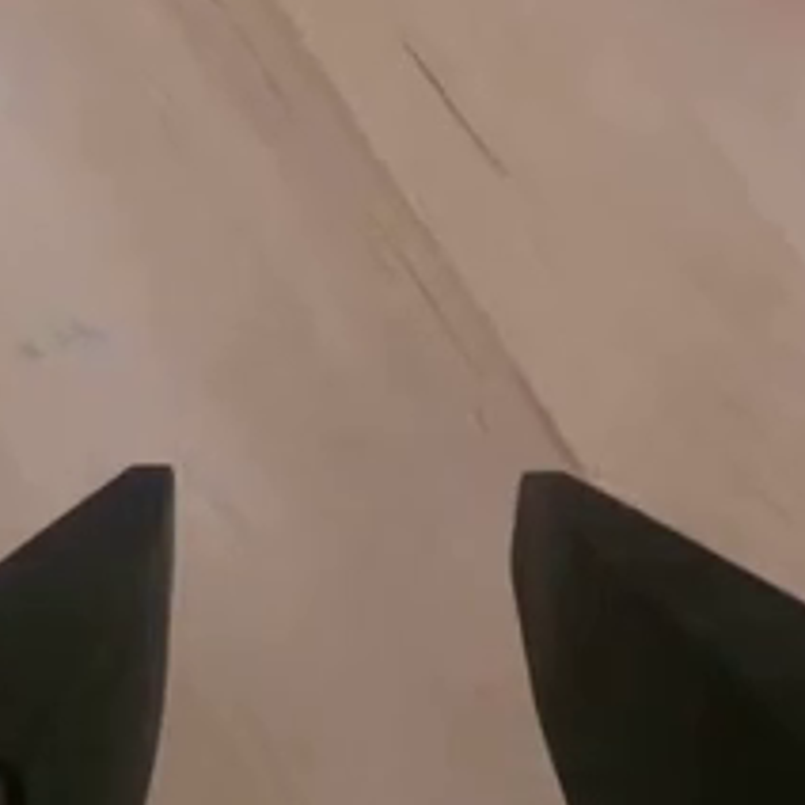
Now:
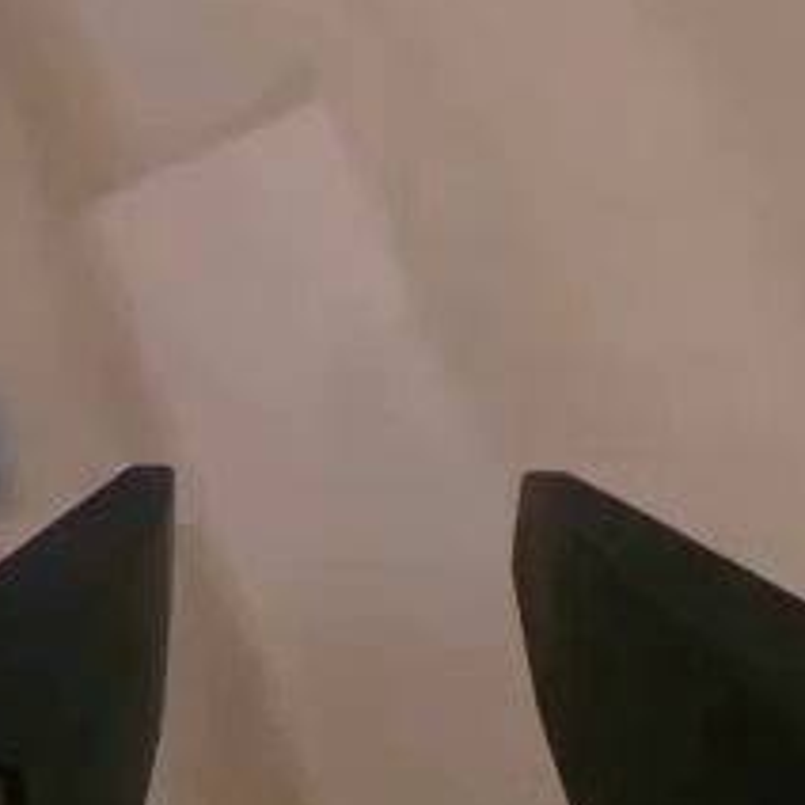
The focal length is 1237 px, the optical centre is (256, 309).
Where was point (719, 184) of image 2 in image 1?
[141, 317]
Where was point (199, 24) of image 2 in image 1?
out of view
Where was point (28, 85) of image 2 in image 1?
out of view
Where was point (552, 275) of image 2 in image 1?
out of view
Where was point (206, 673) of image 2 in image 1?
out of view
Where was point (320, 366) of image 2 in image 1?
out of view
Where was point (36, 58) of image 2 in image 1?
out of view
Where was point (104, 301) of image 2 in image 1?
out of view
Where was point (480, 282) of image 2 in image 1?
out of view
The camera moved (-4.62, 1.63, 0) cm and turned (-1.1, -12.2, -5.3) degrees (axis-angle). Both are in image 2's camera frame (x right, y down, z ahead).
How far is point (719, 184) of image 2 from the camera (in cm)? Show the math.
Same point in image 1: (141, 317)
Lens distortion: small
With the camera's turn undone = (141, 317) rotated by (1.1, 12.2, 5.3) degrees = (406, 295)
Disparity in x = 406 - 719 = -313 px
Pixels from centre = 406 - 256 = 150 px
Depth = (focal length * move right - pixels from centre * move ahead) / disparity = (1237 * (-4.62) - 150 * 0) / (-313) = (-5714.94 - 0) / (-313) = -5714.94 / (-313) = 18.3 cm
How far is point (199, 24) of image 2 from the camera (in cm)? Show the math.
Same point in image 1: out of view, so can't triangulate
Estimated depth: about 20.2 cm
